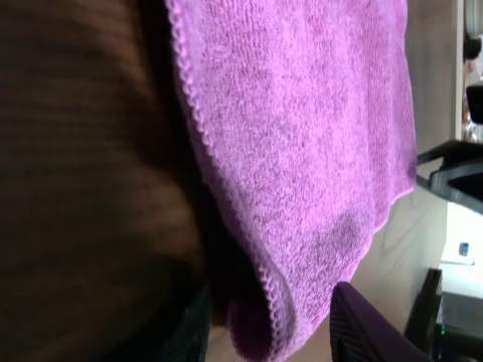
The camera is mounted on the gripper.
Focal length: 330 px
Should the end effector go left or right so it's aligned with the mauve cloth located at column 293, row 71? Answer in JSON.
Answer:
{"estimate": "right"}
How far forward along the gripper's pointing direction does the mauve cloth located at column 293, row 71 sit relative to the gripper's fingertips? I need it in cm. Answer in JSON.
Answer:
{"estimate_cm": 7.2}
